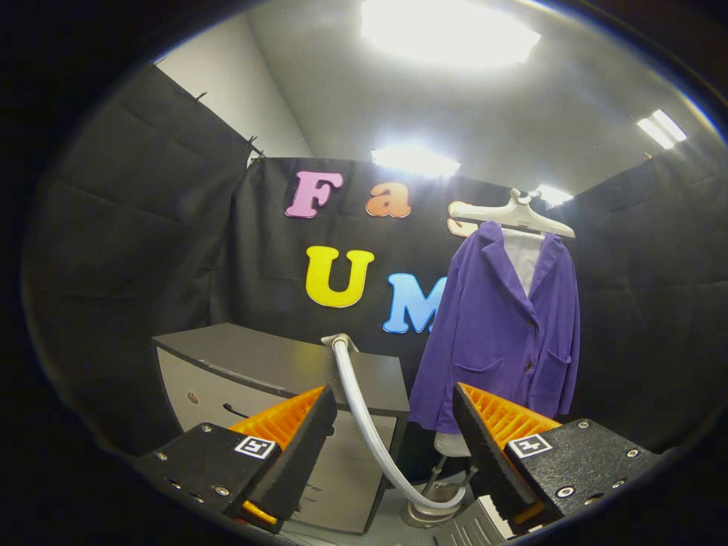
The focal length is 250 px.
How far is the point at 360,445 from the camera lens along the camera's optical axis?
306 millimetres

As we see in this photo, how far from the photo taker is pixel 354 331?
1076 millimetres

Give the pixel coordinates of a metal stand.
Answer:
[432,487]

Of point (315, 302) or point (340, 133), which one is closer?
point (315, 302)

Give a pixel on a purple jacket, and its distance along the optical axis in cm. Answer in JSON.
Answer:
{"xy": [505, 326], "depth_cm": 49.7}

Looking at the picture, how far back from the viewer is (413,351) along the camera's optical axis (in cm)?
104.2

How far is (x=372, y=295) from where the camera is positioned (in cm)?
111.9

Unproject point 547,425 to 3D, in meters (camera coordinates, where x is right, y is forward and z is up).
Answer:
(0.079, 0.066, -0.078)

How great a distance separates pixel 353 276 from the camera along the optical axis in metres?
1.14

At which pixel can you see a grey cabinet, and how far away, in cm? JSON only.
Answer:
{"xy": [258, 371], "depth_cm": 39.3}

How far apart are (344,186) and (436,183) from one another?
506mm

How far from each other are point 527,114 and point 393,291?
2.29 m

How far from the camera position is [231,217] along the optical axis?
1124mm

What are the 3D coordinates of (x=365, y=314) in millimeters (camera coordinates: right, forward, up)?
(3, 1097, -211)

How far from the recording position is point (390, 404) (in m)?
0.33

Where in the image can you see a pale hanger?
[517,217]

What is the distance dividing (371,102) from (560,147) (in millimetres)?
2077

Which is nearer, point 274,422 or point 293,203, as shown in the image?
point 274,422

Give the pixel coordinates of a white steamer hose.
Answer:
(365, 414)

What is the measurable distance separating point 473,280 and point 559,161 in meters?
2.94

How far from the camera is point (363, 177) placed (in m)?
1.27

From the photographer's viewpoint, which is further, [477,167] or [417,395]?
[477,167]
